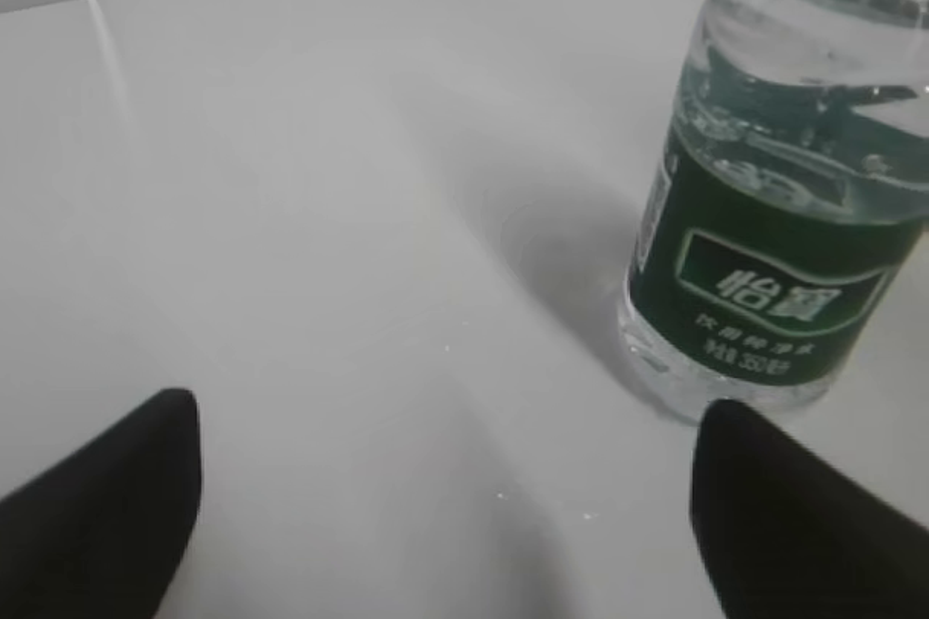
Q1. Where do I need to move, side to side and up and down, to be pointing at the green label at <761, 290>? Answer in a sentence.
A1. Jog 6.1 centimetres to the right and 0.9 centimetres up.

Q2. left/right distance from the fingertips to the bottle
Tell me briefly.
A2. 6.1 centimetres to the right, roughly.

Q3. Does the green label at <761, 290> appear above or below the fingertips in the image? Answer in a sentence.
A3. The green label at <761, 290> appears above the fingertips in the image.

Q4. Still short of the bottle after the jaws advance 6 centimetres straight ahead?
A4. Nope

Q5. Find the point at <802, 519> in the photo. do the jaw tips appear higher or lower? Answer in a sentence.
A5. The jaw tips are higher in the photo.

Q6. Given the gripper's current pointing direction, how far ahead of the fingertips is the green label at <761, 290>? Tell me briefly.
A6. About 3.7 centimetres, forward only.

